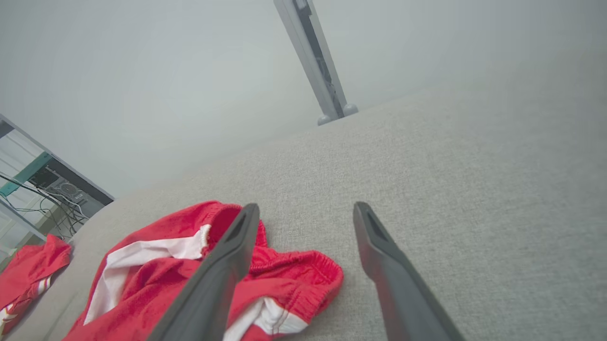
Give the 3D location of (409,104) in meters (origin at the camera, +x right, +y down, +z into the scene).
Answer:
(0.143, -0.114, 0.311)

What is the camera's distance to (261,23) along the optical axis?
522mm

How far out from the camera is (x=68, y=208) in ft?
4.322

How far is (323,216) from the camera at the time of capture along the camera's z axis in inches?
9.03

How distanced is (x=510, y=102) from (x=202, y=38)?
2.035ft

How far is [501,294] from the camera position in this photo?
0.134 metres

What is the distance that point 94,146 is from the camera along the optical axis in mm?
807

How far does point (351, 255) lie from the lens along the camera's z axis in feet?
0.618

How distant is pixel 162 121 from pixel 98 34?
25.4 centimetres

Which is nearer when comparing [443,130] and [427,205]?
[427,205]

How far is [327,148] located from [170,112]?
1.979 ft

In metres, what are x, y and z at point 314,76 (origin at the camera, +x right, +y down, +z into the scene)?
(0.029, -0.290, 0.600)

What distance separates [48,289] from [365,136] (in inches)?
23.88

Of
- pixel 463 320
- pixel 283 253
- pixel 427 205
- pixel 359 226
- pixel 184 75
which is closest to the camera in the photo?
pixel 359 226

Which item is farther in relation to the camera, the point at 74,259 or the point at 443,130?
the point at 74,259

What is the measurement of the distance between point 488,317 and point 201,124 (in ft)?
2.533

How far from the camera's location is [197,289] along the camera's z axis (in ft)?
0.210

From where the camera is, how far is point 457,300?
0.141m

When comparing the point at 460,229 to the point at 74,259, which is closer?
the point at 460,229

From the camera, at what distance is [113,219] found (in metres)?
0.486

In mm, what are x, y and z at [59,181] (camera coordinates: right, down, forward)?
(-1365, -44, 1256)

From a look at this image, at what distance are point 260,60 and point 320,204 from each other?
1.615 feet

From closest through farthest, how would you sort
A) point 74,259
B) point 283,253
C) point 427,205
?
point 427,205, point 283,253, point 74,259
